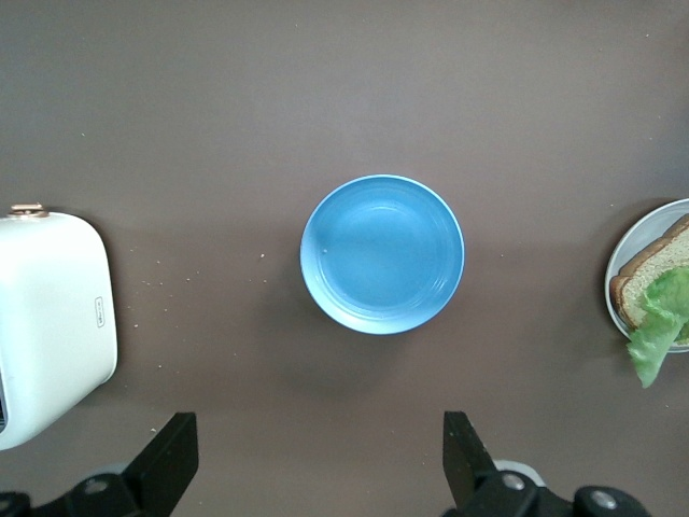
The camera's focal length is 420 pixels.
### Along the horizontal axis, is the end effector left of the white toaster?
no

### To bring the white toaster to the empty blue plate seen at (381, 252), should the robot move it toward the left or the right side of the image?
right

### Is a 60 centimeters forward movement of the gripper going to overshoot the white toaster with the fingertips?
yes

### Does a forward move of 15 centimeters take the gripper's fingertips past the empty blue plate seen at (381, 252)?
no

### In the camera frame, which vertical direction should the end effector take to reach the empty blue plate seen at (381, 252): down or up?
up

